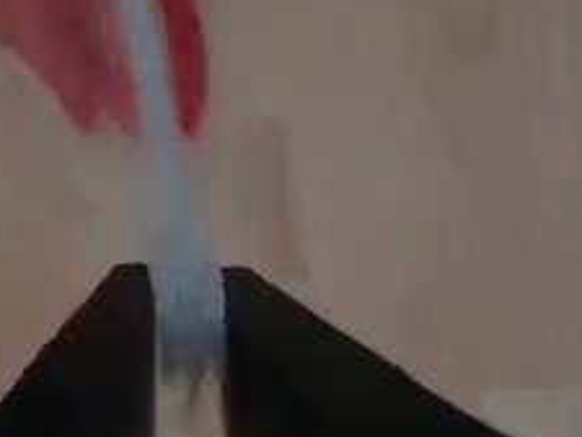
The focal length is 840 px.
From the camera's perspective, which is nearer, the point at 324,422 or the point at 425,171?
the point at 324,422

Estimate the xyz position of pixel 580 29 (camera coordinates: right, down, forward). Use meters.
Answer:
(0.080, -0.054, 0.256)

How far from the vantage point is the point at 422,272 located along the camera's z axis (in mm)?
235

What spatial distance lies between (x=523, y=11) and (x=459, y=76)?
2.8 centimetres

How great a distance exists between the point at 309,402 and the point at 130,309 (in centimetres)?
2.5

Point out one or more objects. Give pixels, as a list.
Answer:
- clear bag [182,236]

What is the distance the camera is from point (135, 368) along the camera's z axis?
2.95 inches

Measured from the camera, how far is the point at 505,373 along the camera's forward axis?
0.241 metres

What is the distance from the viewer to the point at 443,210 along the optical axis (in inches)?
9.37

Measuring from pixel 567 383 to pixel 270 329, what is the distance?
0.179m

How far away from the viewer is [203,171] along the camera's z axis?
216 millimetres

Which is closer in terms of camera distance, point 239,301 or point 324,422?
point 324,422

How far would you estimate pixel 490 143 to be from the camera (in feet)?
0.801

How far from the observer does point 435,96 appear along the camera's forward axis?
239 mm

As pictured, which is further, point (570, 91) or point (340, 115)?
point (570, 91)

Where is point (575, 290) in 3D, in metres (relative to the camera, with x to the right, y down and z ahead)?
(0.075, 0.019, 0.250)

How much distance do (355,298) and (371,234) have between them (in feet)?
0.057

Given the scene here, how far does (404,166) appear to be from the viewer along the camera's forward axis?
0.235 m
